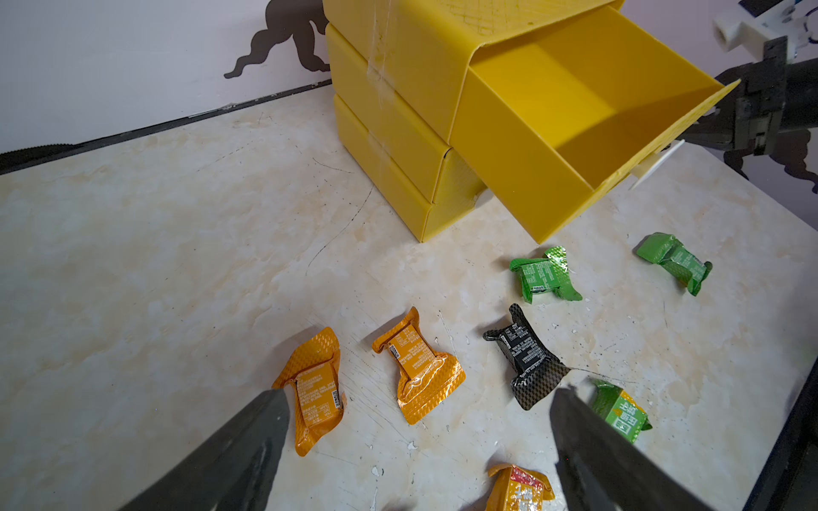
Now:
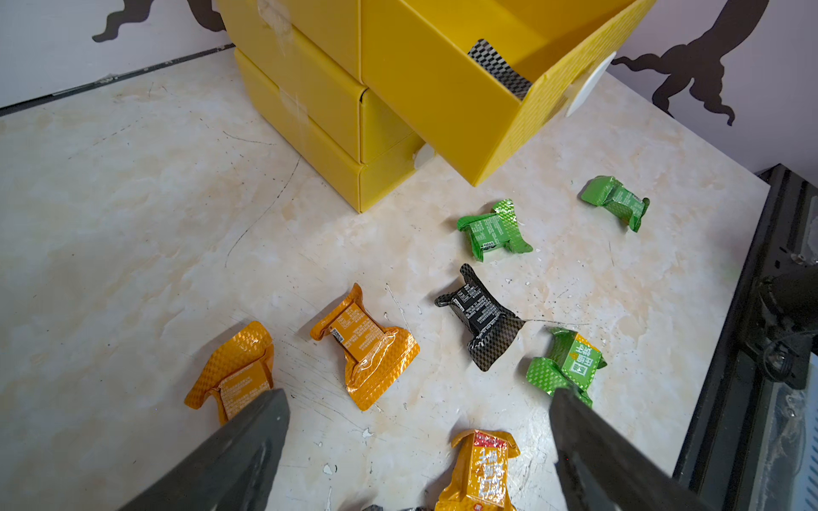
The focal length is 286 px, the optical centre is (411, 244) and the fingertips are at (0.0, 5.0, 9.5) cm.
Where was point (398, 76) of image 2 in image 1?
[484, 147]
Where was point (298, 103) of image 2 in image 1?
[384, 146]
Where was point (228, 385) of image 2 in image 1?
[303, 379]
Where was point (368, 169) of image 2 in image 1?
[436, 207]
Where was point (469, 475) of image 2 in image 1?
[504, 507]
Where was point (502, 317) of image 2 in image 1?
[547, 361]
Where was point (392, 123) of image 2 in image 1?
[463, 172]
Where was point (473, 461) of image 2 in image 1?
[509, 494]
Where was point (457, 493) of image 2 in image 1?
out of view
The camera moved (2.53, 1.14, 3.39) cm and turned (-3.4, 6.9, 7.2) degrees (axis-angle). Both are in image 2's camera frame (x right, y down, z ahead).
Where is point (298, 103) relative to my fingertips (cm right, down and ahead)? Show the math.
Match in image 1: (384, 146)
Lens distortion: small
Without the rotation = (384, 146) rotated by (3.4, -6.9, -7.2) degrees = (334, 131)
Disparity in x = 334 − 298 = 36 px
Pixels from centre = 334 − 411 = -77 px
Depth = (focal length × move right − pixels from centre × move ahead) / disparity = (286 × 2.53 − (-77) × 3.39) / 36 = (723.58 − (-261.03)) / 36 = 984.61 / 36 = 27.4 cm
Right of the camera ≈ -10.9 cm
Down from the camera ≈ -12.7 cm
Offset = (right, down, depth) − fingertips = (-10.9, -12.7, 27.4) − (0.0, 5.0, 9.5) = (-10.9, -17.7, 17.9) cm
Would the fingertips close on that exact spot? no
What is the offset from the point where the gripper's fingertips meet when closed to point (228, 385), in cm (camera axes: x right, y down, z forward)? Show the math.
Match in image 1: (303, 379)
Lens distortion: small
Without the rotation = (303, 379) rotated by (3.4, -6.9, -7.2) degrees = (283, 380)
Disparity in x = 283 − 228 = 55 px
Pixels from centre = 283 − 411 = -128 px
Depth = (focal length × move right − pixels from centre × move ahead) / disparity = (286 × 2.53 − (-128) × 3.39) / 55 = (723.58 − (-433.92)) / 55 = 1157.5 / 55 = 21.0 cm
Right of the camera ≈ -13.5 cm
Down from the camera ≈ 9.8 cm
Offset = (right, down, depth) − fingertips = (-13.5, 9.8, 21.0) − (0.0, 5.0, 9.5) = (-13.5, 4.8, 11.5) cm
Would the fingertips close on that exact spot? no
